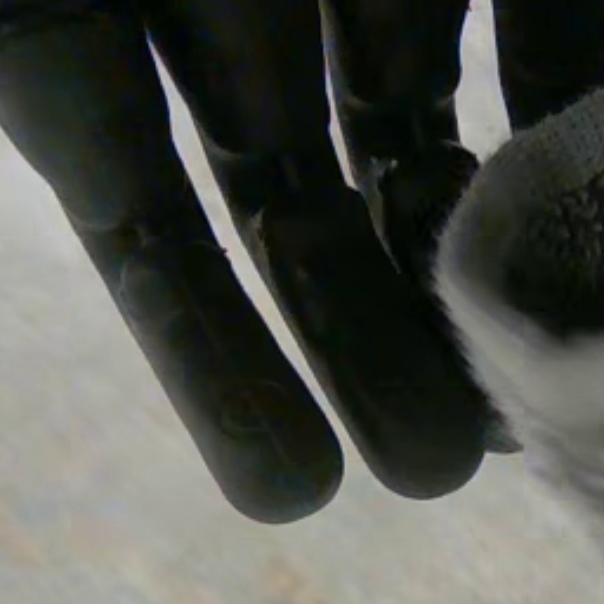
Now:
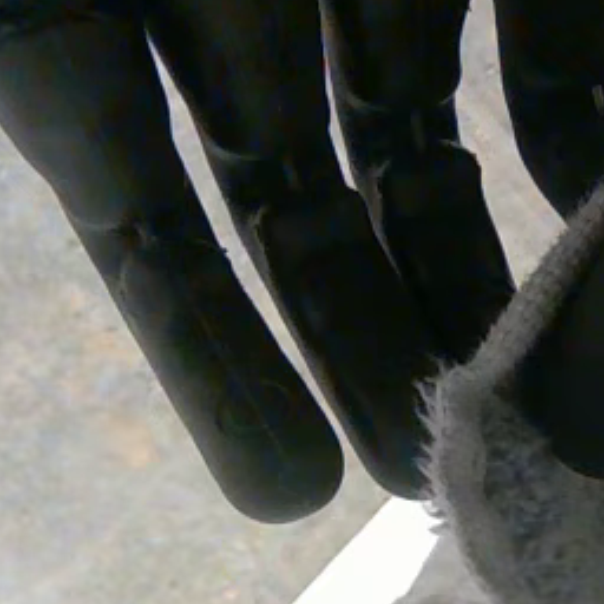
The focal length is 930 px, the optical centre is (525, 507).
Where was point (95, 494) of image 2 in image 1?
out of view
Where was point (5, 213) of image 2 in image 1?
out of view
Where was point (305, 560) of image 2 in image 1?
out of view
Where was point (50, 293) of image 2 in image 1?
out of view
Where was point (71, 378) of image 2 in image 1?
out of view
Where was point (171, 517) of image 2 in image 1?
out of view
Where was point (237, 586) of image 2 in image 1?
out of view
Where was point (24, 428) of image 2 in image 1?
out of view
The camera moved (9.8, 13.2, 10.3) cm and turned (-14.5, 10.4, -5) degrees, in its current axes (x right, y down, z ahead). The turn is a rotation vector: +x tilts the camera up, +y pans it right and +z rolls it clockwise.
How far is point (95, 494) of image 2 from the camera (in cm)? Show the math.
In image 1: out of view, so can't triangulate
Depth ≈ 58.1 cm
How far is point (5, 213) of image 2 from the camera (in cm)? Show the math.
In image 1: out of view, so can't triangulate
Depth ≈ 54.3 cm
